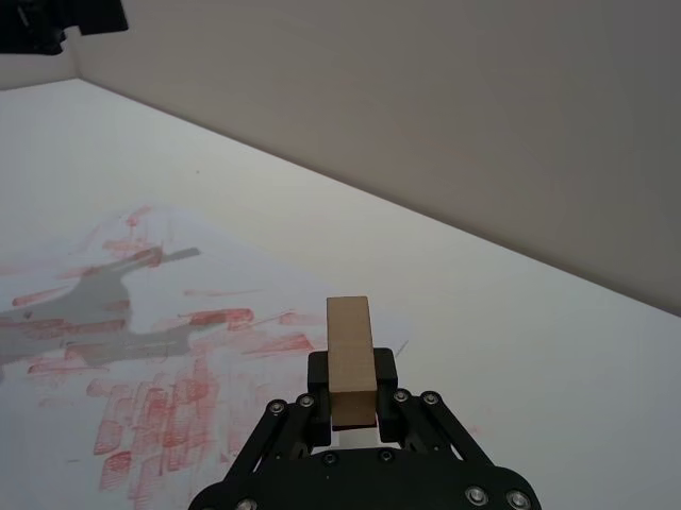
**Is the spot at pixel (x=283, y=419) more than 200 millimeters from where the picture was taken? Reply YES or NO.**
NO

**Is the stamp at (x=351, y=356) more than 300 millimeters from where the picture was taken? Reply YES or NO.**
NO

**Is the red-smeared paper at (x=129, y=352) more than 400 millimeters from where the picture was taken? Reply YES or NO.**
NO

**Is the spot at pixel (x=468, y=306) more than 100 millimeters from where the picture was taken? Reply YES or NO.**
YES

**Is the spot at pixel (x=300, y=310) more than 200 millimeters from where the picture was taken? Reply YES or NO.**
YES

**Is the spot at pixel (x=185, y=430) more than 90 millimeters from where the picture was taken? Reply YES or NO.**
YES

